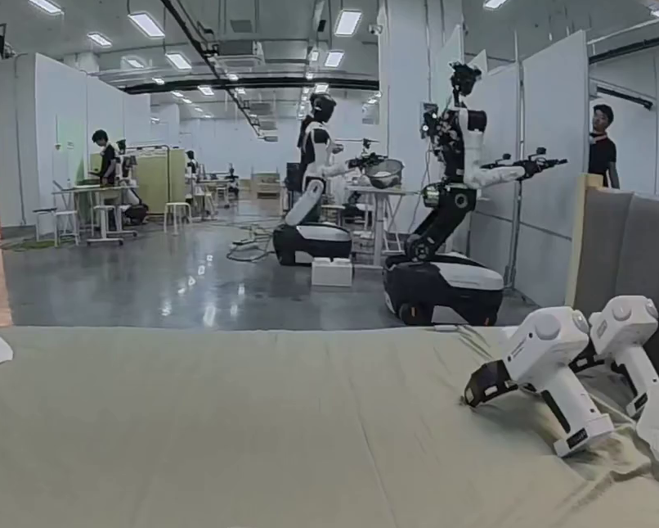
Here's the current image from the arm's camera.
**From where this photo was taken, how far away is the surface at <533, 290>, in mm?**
Estimated at 3135 mm.

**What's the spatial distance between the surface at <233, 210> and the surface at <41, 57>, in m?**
Close to 3.868 m.

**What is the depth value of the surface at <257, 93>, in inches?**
Its depth is about 278.3 in.

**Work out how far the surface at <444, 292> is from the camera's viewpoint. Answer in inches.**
Approximately 101.0 in.

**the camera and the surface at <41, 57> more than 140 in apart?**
Yes.

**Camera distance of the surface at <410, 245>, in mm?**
The depth is 2767 mm.

